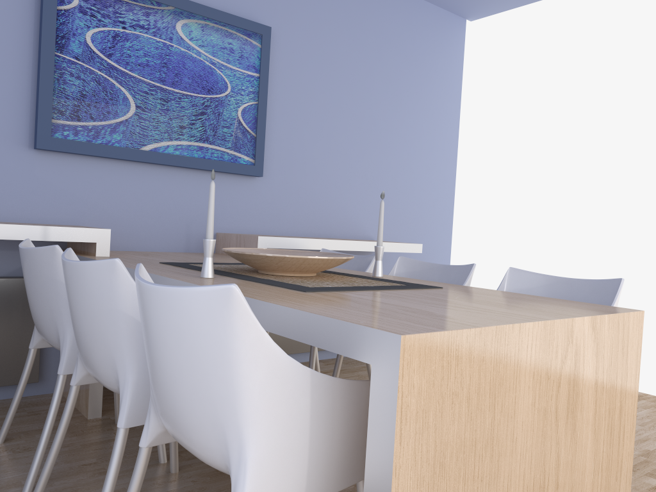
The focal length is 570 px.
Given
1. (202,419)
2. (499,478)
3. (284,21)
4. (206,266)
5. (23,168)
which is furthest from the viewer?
(284,21)

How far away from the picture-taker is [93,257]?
2384 millimetres

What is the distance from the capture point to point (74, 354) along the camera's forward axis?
1.89 metres

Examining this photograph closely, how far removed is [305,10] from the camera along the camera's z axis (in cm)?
366

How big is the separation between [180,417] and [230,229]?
7.78ft

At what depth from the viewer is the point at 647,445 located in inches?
102

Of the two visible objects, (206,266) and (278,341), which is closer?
(206,266)

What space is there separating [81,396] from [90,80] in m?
1.51

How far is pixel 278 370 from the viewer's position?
1022mm

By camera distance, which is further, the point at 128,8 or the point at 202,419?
the point at 128,8

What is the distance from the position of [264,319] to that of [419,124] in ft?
11.1

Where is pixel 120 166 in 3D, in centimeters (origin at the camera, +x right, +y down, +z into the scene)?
(-109, -42, 298)

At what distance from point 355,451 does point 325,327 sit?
26 centimetres

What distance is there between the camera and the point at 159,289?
3.47ft

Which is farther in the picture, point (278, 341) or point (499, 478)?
point (278, 341)

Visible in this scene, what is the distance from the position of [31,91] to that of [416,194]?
2735 millimetres

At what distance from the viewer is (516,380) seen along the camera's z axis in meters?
1.22

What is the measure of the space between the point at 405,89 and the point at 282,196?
1.39m

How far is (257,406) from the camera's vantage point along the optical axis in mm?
1002

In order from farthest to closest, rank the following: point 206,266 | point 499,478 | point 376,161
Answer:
point 376,161, point 206,266, point 499,478

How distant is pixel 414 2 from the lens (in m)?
4.28

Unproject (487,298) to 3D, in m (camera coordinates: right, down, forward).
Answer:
(0.48, 0.16, 1.70)

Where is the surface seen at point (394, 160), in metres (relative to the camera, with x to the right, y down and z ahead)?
(0.50, -0.64, 4.25)
